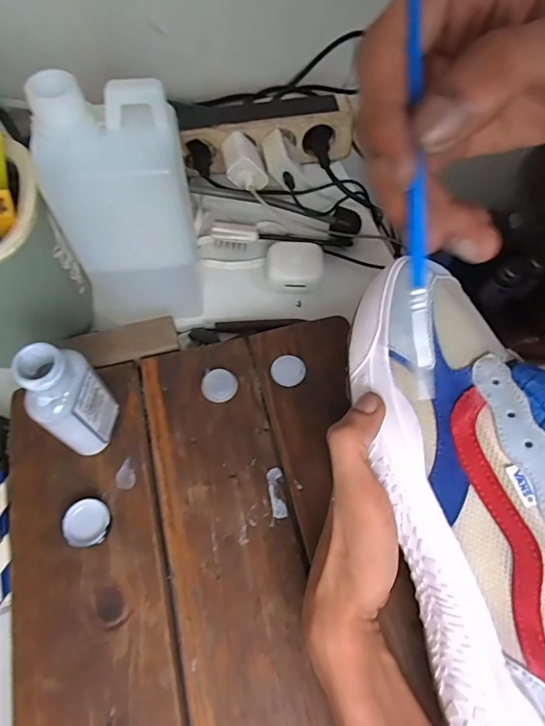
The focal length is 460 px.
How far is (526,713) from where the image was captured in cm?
21.8

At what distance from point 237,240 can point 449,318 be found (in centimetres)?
25.5

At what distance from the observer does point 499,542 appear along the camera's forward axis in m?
0.229

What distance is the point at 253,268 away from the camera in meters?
0.468

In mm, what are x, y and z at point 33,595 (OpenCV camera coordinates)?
(-157, 153, 302)

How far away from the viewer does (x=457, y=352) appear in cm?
25.7

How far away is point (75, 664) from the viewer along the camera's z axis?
11.15 inches

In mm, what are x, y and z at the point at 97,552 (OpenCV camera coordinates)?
(-119, 129, 311)

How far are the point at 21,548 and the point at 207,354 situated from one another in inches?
7.52

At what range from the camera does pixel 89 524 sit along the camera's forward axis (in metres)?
0.306

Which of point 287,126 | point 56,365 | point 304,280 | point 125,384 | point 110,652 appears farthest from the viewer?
point 287,126

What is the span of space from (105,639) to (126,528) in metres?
0.066

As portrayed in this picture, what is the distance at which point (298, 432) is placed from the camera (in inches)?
13.93

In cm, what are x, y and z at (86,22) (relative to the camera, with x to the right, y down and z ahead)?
(-19.5, -35.6, 48.0)

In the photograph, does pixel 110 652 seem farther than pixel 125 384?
No

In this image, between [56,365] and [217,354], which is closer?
[56,365]

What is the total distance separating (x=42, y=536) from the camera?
31.6cm

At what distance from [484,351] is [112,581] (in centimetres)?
27.5

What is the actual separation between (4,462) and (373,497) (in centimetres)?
27.9

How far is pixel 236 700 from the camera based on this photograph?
27.7 cm

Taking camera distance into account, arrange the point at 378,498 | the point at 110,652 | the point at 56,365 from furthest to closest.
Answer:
the point at 110,652, the point at 56,365, the point at 378,498

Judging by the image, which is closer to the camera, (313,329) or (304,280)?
(313,329)

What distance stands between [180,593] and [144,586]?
25 millimetres
